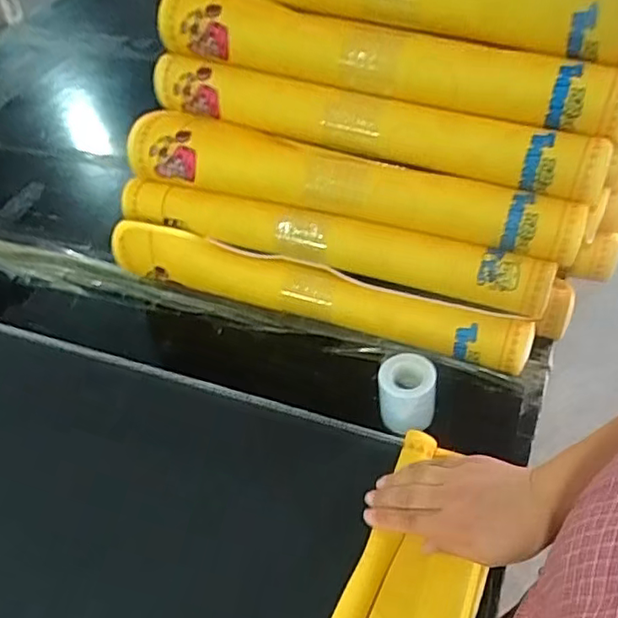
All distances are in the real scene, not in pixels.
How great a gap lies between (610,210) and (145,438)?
1.897 feet

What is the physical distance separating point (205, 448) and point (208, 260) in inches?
9.52

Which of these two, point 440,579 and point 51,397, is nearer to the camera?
point 440,579

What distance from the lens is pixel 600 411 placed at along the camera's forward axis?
64.06 inches

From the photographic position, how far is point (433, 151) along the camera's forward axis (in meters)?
0.635

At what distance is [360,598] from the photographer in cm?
45.2

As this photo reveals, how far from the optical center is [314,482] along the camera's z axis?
551 millimetres

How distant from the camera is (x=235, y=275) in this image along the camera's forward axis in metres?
0.728

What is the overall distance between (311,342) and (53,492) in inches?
12.70

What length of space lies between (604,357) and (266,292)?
133.9 centimetres

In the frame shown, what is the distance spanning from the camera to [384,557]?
0.469 m

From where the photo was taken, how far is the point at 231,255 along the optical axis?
724mm

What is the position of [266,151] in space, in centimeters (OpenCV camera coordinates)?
(-4.4, -17.3, 70.9)

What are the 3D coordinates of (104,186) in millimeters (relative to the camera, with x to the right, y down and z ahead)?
(-317, -185, 1015)

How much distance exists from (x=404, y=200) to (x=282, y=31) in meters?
0.231

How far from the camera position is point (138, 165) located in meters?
0.745

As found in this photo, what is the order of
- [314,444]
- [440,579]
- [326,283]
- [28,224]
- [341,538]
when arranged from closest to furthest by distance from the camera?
1. [440,579]
2. [341,538]
3. [314,444]
4. [326,283]
5. [28,224]

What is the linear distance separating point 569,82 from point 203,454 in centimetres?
50.2

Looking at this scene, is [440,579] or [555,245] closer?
[440,579]

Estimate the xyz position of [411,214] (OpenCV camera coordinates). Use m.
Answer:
(0.112, -0.098, 0.639)

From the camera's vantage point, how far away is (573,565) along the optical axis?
0.836ft

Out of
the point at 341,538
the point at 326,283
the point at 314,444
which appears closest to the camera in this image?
the point at 341,538

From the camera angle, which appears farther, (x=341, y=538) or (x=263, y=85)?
(x=263, y=85)
